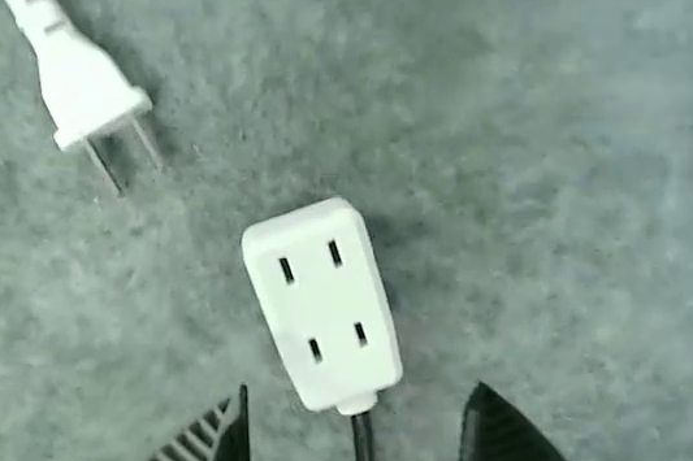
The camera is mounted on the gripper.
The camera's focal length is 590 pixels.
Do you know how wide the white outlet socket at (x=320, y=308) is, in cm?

3.0 centimeters.

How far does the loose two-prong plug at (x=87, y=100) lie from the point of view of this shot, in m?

0.139 meters.

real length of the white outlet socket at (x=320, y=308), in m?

0.050 meters.

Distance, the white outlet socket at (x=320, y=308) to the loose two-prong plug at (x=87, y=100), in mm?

74 millimeters.

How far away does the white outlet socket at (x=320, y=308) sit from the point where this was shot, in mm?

143 millimeters.

